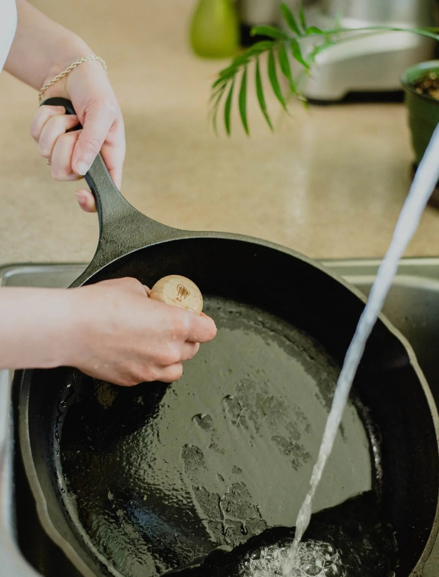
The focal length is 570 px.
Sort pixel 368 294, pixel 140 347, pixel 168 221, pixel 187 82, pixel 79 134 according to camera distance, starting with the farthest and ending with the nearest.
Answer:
1. pixel 187 82
2. pixel 168 221
3. pixel 368 294
4. pixel 79 134
5. pixel 140 347

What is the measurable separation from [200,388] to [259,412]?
7cm

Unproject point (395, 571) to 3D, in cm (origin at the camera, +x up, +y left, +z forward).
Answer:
(-26, -16, 51)

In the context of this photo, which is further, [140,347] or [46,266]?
[46,266]

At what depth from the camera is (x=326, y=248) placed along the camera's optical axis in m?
0.82

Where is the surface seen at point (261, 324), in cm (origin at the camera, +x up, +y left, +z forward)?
(-4, -5, 67)

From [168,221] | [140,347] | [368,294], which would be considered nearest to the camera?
[140,347]

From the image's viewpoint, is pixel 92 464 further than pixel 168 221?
No

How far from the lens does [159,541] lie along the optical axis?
0.50m

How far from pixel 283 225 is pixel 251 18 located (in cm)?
66

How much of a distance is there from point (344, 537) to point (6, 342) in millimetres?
355

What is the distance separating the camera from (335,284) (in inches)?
24.0

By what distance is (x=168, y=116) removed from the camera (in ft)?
3.61

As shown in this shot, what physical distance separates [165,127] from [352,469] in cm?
73

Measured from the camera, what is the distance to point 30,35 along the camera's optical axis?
651 mm

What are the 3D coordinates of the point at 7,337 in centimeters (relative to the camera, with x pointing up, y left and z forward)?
(-3, 15, 40)

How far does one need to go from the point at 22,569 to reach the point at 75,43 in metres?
0.54

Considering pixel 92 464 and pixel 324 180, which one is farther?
pixel 324 180

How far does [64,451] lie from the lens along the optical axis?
1.75 feet

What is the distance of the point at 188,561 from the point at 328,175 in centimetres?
69

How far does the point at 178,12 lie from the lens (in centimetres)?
146

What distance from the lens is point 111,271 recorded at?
56 centimetres

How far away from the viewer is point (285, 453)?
0.57 metres
